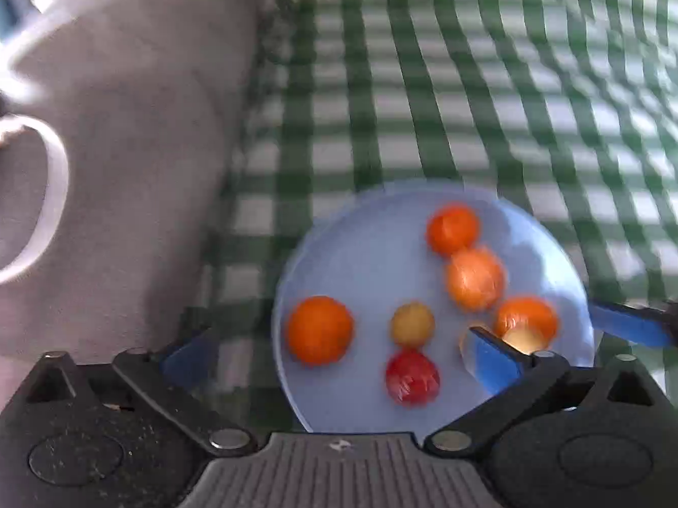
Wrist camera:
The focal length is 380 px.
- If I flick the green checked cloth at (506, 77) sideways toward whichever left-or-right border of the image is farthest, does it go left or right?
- Left.
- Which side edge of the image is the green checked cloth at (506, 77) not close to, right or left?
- Left.
